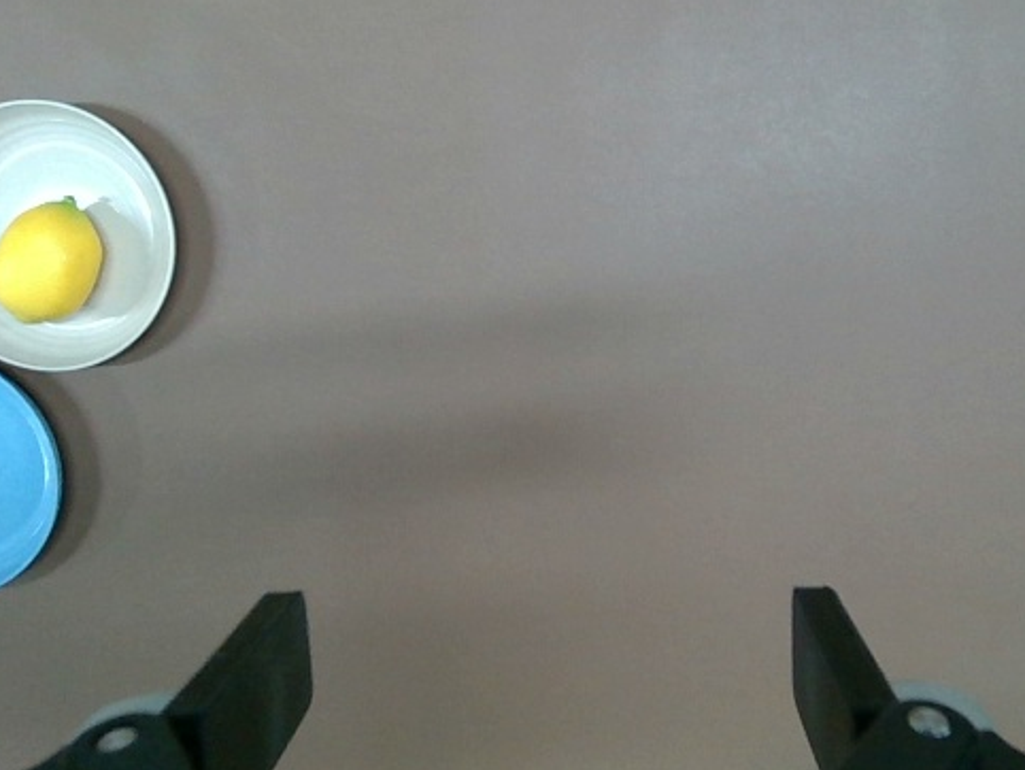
> Any idea how wide the lemon is?
(A) 79 millimeters
(B) 46 millimeters
(C) 136 millimeters
(A)
